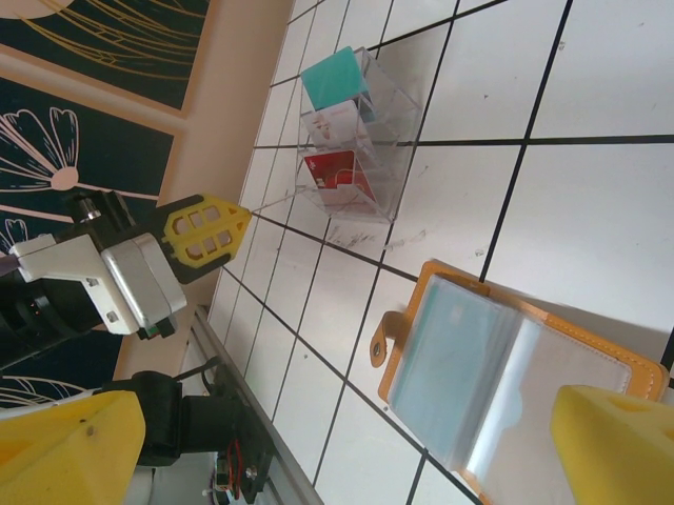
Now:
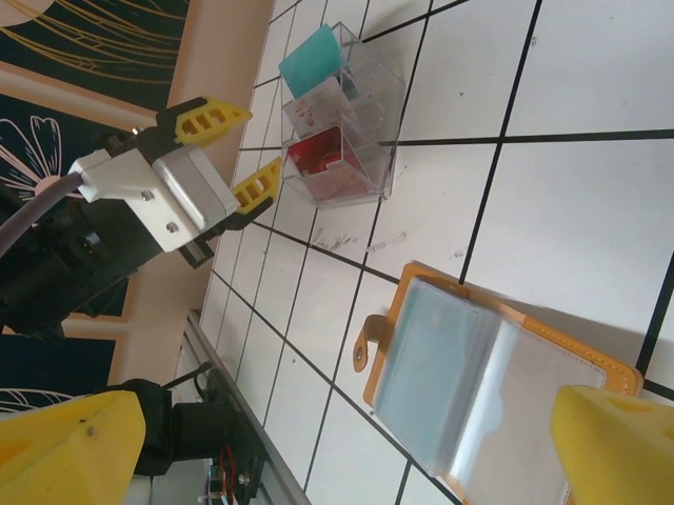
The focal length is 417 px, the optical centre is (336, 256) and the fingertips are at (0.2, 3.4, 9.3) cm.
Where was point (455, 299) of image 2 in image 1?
[476, 296]
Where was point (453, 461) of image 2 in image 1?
[470, 456]
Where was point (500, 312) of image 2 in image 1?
[522, 310]
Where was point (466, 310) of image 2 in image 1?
[487, 308]
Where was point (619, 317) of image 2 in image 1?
[644, 316]
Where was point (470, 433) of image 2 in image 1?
[488, 429]
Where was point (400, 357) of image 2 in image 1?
[418, 353]
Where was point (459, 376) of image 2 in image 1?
[479, 372]
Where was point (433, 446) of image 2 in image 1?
[450, 441]
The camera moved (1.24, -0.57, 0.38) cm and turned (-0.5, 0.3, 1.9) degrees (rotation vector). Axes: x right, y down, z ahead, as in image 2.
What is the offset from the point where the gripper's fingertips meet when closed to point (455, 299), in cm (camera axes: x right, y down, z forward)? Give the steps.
Same point in image 1: (476, 296)
Lens distortion: small
Corrected for the turn = (476, 296) rotated by (0.5, -0.3, -1.9) degrees = (475, 288)
Shift in x = 475 - 455 = 20 px
Pixels from centre = 475 - 336 = 139 px
Depth = (focal length * move right - pixels from centre * move ahead) / shift = (417 * 1.24 - 139 * 0.38) / 20 = (517.08 - 52.82) / 20 = 464.26 / 20 = 23.2 cm
Right of the camera = (x - centre x) * depth / focal length = (455 - 336) * 23.2 / 417 = 6.6 cm
Down from the camera = (y - centre y) * depth / focal length = (299 - 256) * 23.2 / 417 = 2.4 cm
Offset = (right, down, depth) - fingertips = (6.6, 2.4, 23.2) - (0.2, 3.4, 9.3) = (6.4, -1.0, 13.9) cm
Between the fingers? no
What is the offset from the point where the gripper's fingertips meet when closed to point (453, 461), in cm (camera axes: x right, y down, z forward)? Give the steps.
Same point in image 1: (470, 456)
Lens distortion: small
Corrected for the turn = (470, 456) rotated by (0.5, -0.3, -1.9) degrees = (474, 447)
Shift in x = 474 - 453 = 21 px
Pixels from centre = 474 - 336 = 138 px
Depth = (focal length * move right - pixels from centre * move ahead) / shift = (417 * 1.24 - 138 * 0.38) / 21 = (517.08 - 52.44) / 21 = 464.64 / 21 = 22.1 cm
Right of the camera = (x - centre x) * depth / focal length = (453 - 336) * 22.1 / 417 = 6.2 cm
Down from the camera = (y - centre y) * depth / focal length = (461 - 256) * 22.1 / 417 = 10.9 cm
Offset = (right, down, depth) - fingertips = (6.2, 10.9, 22.1) - (0.2, 3.4, 9.3) = (6.0, 7.5, 12.8) cm
Between the fingers? no
